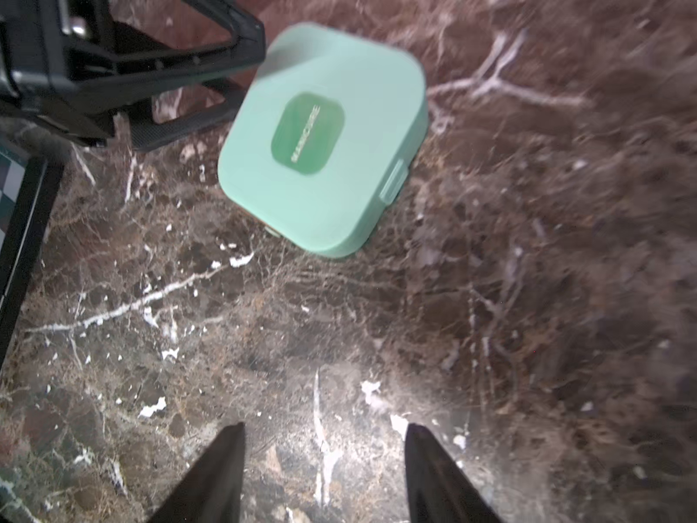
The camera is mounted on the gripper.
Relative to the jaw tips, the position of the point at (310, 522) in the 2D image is lower.
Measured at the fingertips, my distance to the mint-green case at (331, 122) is 13.5 centimetres.
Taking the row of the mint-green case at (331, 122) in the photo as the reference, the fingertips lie below it.
